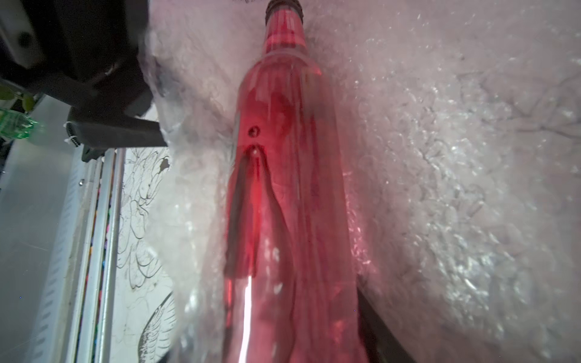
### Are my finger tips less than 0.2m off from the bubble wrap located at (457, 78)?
Yes

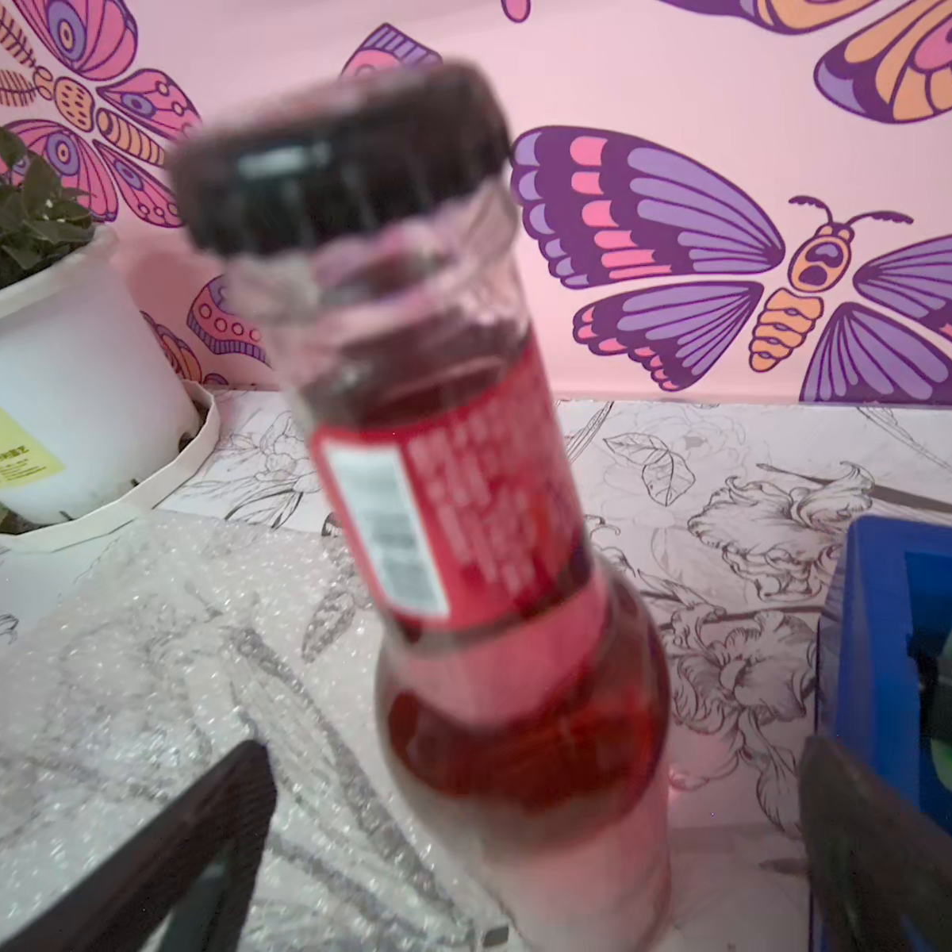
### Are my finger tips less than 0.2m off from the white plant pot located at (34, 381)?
No

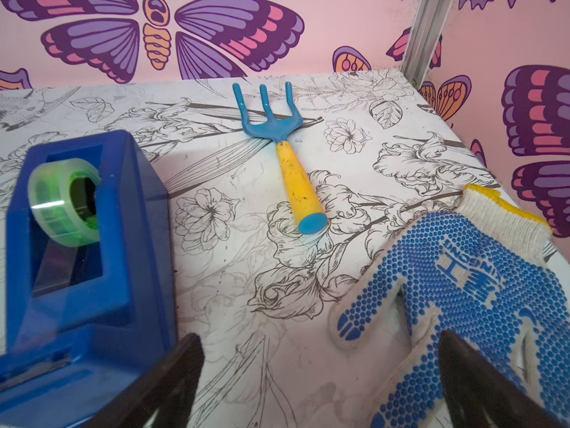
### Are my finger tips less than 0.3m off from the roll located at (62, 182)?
Yes

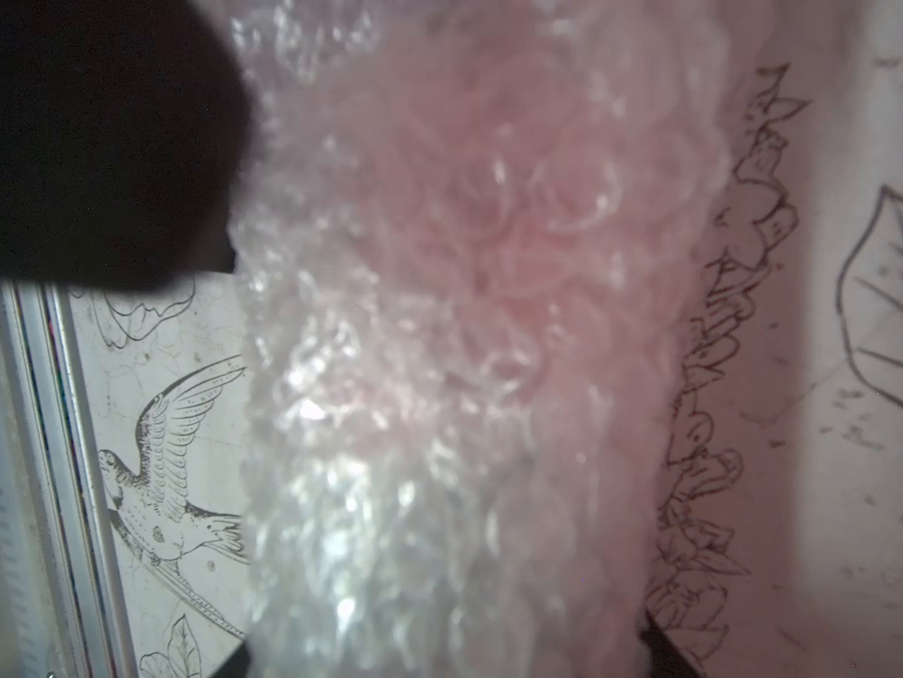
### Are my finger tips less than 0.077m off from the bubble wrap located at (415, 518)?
Yes

